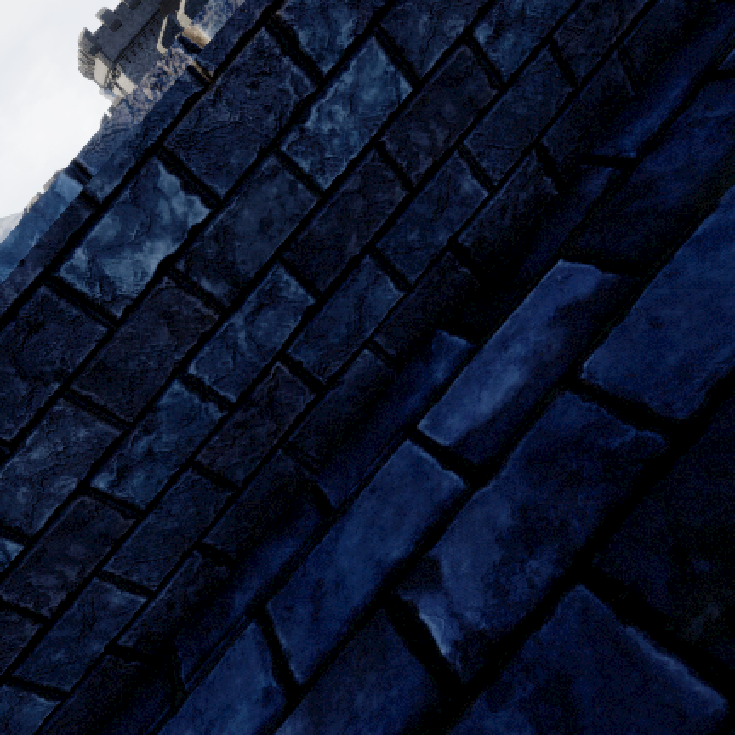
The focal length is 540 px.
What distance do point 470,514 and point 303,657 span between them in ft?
1.70

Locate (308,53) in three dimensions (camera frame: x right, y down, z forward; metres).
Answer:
(-0.14, -0.73, 1.21)

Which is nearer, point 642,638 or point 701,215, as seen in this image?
point 642,638

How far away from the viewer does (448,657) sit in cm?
110

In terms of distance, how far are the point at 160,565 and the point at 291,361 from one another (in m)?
0.68

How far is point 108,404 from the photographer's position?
4.18 ft

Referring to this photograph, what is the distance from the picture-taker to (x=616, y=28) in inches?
62.4

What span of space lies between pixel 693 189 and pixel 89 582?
6.00ft

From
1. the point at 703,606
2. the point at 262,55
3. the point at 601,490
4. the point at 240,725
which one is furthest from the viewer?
the point at 240,725

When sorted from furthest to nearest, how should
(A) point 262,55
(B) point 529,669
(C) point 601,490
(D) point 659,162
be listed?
(D) point 659,162 > (A) point 262,55 > (C) point 601,490 > (B) point 529,669

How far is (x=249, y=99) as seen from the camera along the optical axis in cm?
119

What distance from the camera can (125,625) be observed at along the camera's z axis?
1511 millimetres

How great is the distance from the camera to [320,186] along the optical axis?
1.34 metres

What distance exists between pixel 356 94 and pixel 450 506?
101 centimetres

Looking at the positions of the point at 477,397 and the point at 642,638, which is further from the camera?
the point at 477,397

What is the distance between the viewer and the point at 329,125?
1294mm

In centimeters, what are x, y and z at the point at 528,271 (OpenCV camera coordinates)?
(45, -28, 158)

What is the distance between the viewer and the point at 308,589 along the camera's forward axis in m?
1.40

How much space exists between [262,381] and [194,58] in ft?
2.57

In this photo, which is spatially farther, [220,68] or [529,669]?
[220,68]

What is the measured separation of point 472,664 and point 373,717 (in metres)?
0.24

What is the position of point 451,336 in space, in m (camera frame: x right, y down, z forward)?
(0.23, -0.09, 1.59)

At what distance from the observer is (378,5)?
125 centimetres
